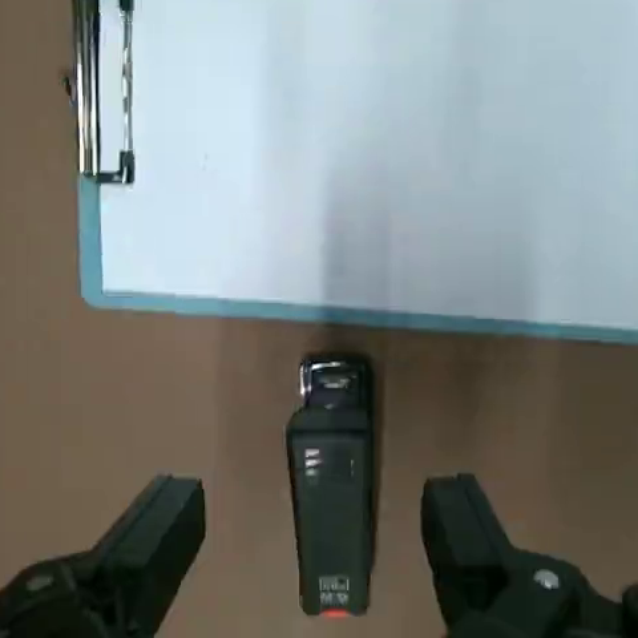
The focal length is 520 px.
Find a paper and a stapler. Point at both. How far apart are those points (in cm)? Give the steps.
Paper: pixel (406, 152), depth: about 25.2 cm
Stapler: pixel (332, 500), depth: about 20.9 cm
Difference across the image: about 16.0 cm
Depth difference = 25.2 - 20.9 = 4.3 cm
Total distance = sqrt(difference across the image^2 + depth difference^2) = sqrt(16.0^2 + 4.3^2) = 16.6 cm
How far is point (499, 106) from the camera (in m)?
0.248
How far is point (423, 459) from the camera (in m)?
0.284
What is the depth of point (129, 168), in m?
0.251
